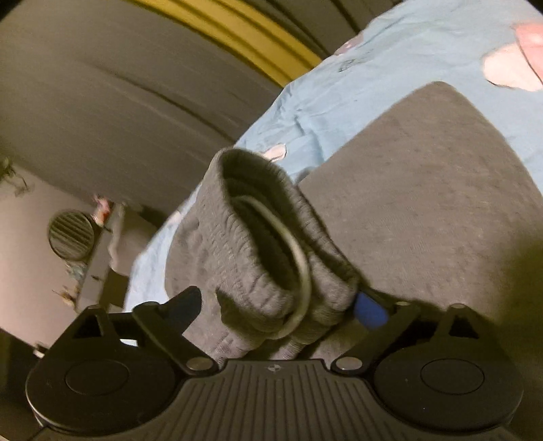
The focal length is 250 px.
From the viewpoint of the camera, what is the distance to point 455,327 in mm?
70

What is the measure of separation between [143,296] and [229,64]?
98.7 centimetres

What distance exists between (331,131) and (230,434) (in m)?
0.281

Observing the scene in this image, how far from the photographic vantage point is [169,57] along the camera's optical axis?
0.893 metres

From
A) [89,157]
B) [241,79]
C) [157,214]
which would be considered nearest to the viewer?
[241,79]

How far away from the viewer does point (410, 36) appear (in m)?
0.216

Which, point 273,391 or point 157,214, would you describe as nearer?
point 273,391

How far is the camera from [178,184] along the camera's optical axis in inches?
63.47

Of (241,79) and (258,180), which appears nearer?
(258,180)

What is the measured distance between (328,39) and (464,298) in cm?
114.5

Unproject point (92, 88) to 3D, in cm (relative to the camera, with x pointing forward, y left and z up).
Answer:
(95.8, 100.8, 79.0)

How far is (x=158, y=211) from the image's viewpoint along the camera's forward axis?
187.2cm

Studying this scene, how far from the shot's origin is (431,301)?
9.2cm

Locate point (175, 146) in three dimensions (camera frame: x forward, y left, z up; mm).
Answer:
(1348, 585, 501)

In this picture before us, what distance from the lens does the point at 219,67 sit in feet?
3.128

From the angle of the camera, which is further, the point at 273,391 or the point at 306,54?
the point at 306,54

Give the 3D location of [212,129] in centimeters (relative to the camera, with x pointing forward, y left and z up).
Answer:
(124.5, 33.6, 54.8)

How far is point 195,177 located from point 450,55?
156.8 centimetres

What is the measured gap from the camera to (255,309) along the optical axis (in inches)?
4.42

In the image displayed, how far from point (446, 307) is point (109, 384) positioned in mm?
119

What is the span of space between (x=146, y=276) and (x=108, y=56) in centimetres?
111.0

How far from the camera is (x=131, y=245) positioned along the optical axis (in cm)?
159.5

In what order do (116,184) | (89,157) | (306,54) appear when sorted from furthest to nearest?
(116,184) → (89,157) → (306,54)
